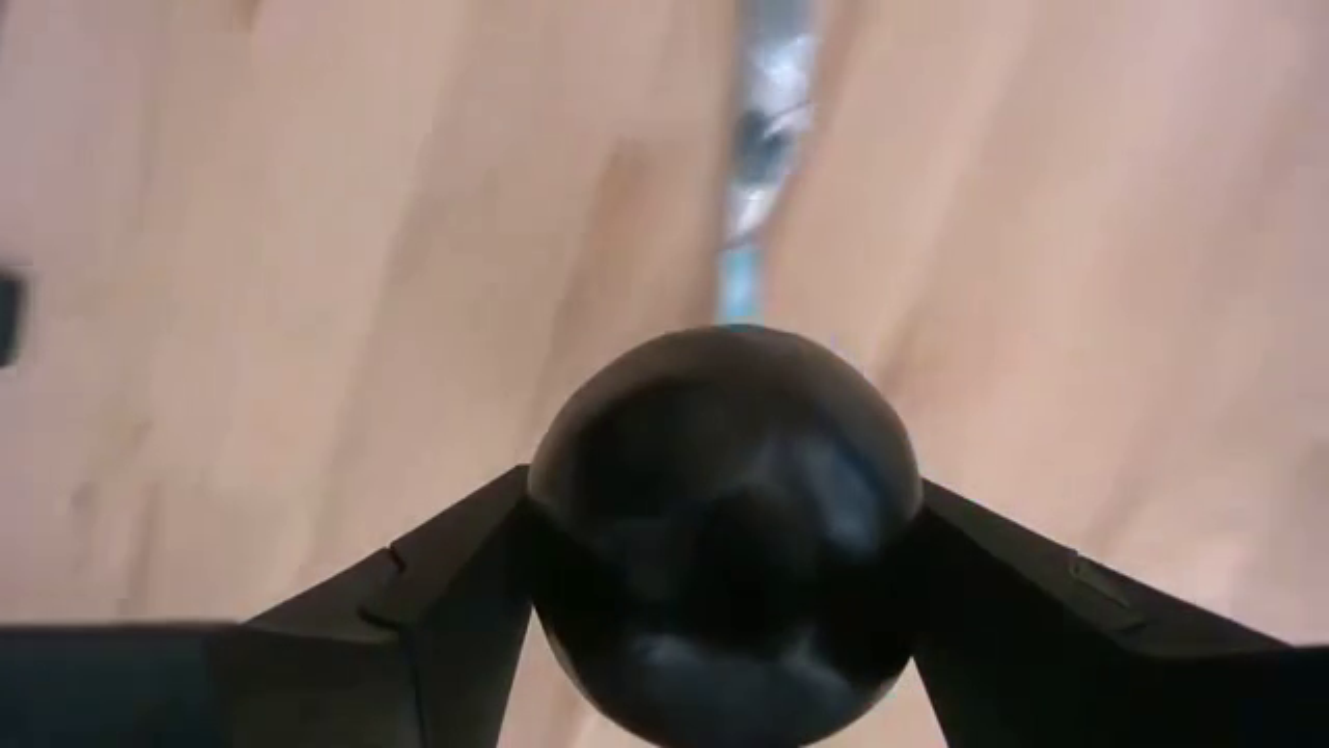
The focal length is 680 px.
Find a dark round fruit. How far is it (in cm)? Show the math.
Pixel: (727, 489)
Opposite edges: (534, 537), (904, 537)
Apparent size = 904 - 534 = 370 px
Real size ≈ 4.6 cm
Distance from the camera = focal length × real size / apparent size = 680 × 4.6 / 370 = 8.5 cm
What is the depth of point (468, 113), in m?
0.17
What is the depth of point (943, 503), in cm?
9.1
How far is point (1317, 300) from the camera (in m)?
0.20
